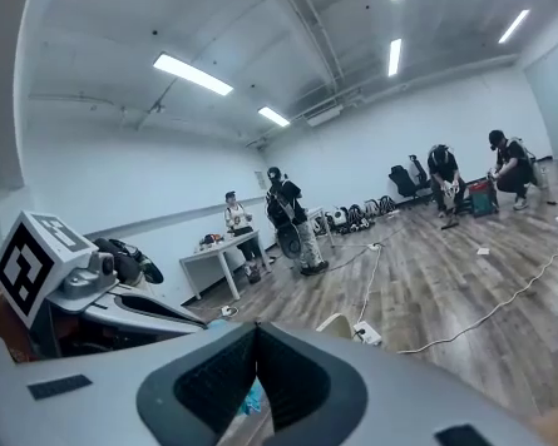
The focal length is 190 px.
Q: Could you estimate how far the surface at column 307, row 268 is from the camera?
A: around 2560 millimeters
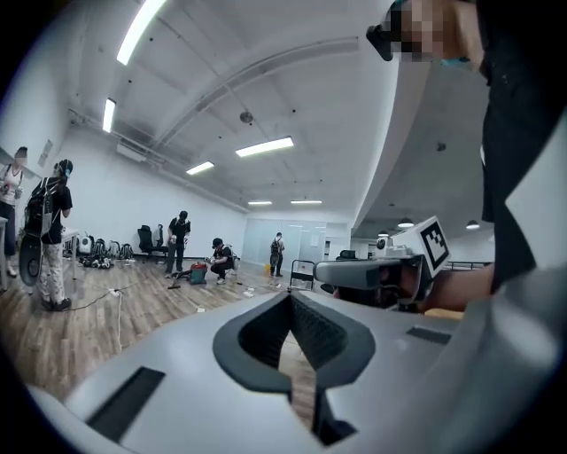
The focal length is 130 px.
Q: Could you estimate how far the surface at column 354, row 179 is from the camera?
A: around 4070 millimeters
